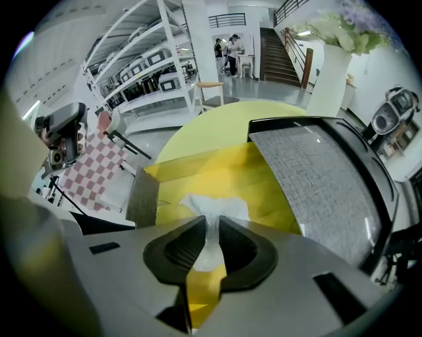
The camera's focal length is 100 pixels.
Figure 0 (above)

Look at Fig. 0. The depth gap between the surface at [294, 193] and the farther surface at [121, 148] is 0.80 meters.
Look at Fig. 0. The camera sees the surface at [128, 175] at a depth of 1.23 meters.
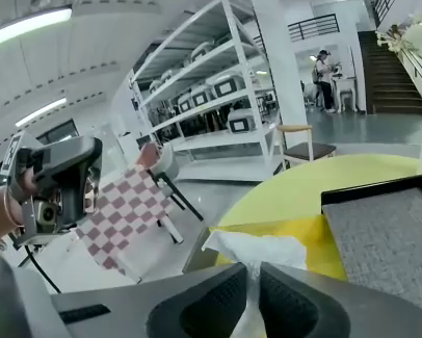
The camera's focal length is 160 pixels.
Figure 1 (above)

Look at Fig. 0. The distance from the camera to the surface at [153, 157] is 1.33 meters.
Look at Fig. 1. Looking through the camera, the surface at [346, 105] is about 2.84 meters away.
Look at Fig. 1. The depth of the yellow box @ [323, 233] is 0.17 meters.
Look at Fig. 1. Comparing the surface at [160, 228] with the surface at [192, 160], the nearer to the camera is the surface at [160, 228].
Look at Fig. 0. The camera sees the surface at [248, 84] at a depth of 2.10 meters.
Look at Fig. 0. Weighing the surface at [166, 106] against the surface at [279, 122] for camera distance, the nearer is the surface at [279, 122].
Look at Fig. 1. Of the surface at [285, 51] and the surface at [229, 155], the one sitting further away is the surface at [229, 155].
